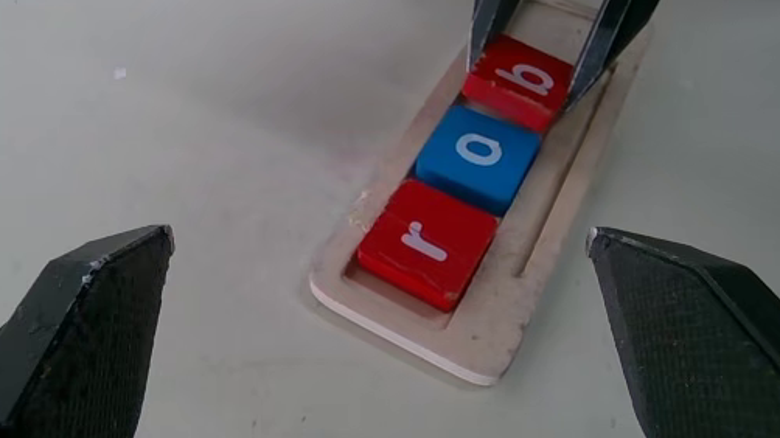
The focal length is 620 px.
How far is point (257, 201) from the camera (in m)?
0.200
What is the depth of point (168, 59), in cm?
24.2
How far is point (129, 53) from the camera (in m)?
0.244
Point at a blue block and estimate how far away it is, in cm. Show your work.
Location: (477, 156)
Endpoints: (433, 134), (523, 179)
Span in pixels = sqrt((523 - 433)^2 + (179 - 134)^2) = 101 px
True span: about 3.2 cm
Distance = focal length * true span / span in pixels = 620 * 3.2 / 101 = 19.6 cm
